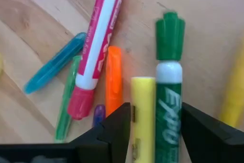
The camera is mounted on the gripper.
In which lateral direction, left or right, does the yellow marker at pixel x=142, y=121 sit relative to the gripper?
Options: right | left
left

how far should the hand go to the side and up or down to be in front of the green marker at pixel x=168, y=89
Options: right: 0.4cm and up: 2.1cm | right: 0.4cm and down: 2.1cm
right: 0.4cm and up: 2.1cm

